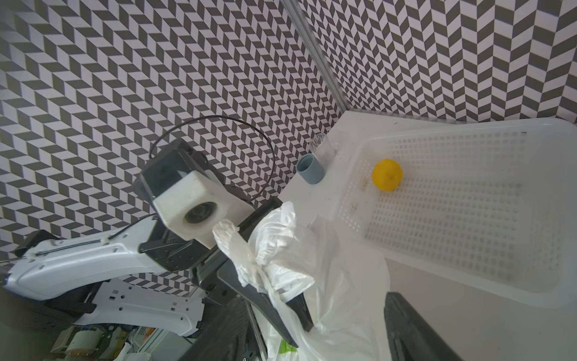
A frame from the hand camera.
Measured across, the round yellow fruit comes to 0.07 m.
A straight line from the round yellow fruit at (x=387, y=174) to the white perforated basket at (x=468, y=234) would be 0.19 m long.
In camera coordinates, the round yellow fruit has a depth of 0.48 m.
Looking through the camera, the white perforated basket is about 0.38 m away.
